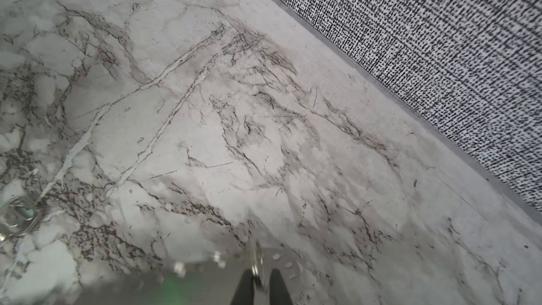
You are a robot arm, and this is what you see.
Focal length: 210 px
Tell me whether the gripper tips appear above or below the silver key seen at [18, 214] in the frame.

Below.

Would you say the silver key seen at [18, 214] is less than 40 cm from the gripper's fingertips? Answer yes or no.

Yes.

